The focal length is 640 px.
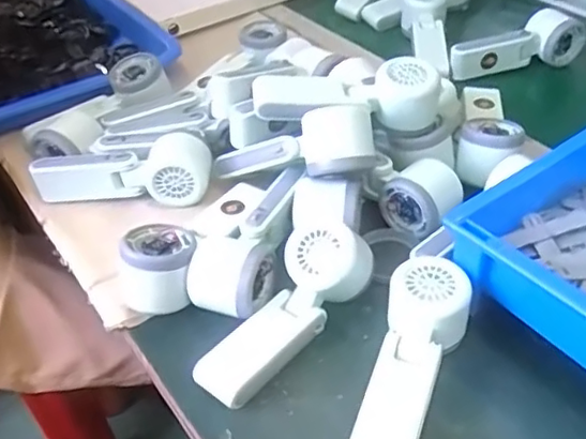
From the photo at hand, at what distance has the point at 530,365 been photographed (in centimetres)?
45.7

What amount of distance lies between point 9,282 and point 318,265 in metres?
0.454

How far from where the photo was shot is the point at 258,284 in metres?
0.501

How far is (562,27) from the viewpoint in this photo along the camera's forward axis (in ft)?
2.482

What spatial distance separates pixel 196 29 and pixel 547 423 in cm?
68.3

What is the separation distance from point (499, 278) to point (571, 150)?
131 mm

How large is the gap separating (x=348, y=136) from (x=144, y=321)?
0.734 ft

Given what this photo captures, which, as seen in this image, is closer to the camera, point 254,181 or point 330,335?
point 330,335

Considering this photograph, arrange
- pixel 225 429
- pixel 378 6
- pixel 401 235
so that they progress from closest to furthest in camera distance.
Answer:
pixel 225 429
pixel 401 235
pixel 378 6

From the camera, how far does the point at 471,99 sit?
2.245ft

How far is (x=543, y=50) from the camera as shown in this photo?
77.0cm

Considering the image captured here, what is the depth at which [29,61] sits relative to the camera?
0.753 metres

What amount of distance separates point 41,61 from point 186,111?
22.0 centimetres

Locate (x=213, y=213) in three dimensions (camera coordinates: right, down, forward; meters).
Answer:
(-0.071, -0.005, 0.576)

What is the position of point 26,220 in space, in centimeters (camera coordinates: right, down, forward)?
(-36.9, 0.1, 89.8)

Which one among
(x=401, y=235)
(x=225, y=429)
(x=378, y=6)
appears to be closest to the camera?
(x=225, y=429)

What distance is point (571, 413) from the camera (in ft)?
1.397

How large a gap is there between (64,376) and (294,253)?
17.69 inches

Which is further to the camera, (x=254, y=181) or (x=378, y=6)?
(x=378, y=6)

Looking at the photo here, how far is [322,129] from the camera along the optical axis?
1.770 ft

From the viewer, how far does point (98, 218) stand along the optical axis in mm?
608

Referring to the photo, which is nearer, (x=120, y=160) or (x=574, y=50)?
(x=120, y=160)

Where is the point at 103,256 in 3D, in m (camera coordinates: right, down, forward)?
(-0.165, 0.032, 0.562)
